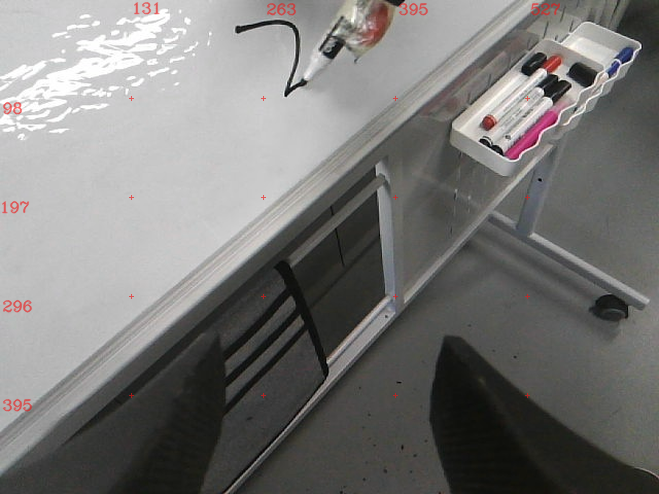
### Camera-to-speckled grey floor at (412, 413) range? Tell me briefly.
106.6 cm from the camera.

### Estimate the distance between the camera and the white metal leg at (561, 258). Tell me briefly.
115.7 cm or so.

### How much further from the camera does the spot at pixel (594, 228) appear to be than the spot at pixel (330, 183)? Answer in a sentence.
My estimate is 89.2 cm.

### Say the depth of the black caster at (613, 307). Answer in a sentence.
The black caster at (613, 307) sits about 110.7 cm away.

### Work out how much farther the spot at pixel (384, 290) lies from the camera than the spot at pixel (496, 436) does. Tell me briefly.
63.4 cm.

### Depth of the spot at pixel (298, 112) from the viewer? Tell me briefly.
Around 34.8 cm.

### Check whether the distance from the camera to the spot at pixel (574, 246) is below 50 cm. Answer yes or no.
no

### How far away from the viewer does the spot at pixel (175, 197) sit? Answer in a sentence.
I'd say 31.2 cm.

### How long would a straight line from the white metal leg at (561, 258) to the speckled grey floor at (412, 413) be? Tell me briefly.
Roughly 48.2 cm.

